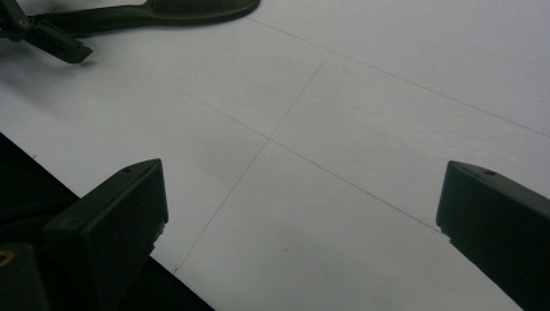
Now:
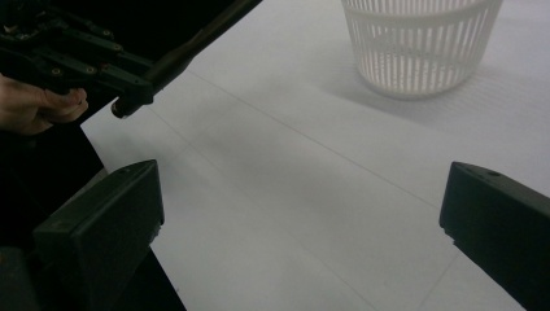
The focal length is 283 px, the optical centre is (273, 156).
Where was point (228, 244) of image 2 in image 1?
[92, 102]
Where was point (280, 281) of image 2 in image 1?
[152, 124]
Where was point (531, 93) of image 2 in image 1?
out of view
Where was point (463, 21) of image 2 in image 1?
out of view
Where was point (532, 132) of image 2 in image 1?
out of view
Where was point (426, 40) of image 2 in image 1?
out of view
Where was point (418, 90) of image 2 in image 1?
out of view
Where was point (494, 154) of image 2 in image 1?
out of view
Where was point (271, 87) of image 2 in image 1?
out of view
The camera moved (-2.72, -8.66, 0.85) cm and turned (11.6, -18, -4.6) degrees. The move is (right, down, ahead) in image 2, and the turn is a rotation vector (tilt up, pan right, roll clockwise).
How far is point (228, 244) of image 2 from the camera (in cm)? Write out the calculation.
Same point in image 1: (92, 102)
Lens distortion: small
Corrected for the turn = (92, 102) rotated by (-11.6, 18, 4.6) degrees = (203, 154)
Disparity in y = 154 − 244 = -90 px
Pixels from centre = 154 − 156 = -2 px
Depth = (focal length × move down − pixels from centre × move ahead) / disparity = (283 × (-8.66) − (-2) × 0.85) / (-90) = (-2450.78 − (-1.7)) / (-90) = -2449.08 / (-90) = 27.2 cm
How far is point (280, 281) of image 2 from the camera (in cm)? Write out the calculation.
Same point in image 1: (152, 124)
Lens distortion: small
Corrected for the turn = (152, 124) rotated by (-11.6, 18, 4.6) degrees = (248, 177)
Disparity in y = 177 − 281 = -104 px
Pixels from centre = 177 − 156 = 21 px
Depth = (focal length × move down − pixels from centre × move ahead) / disparity = (283 × (-8.66) − 21 × 0.85) / (-104) = (-2450.78 − 17.85) / (-104) = -2468.63 / (-104) = 23.7 cm
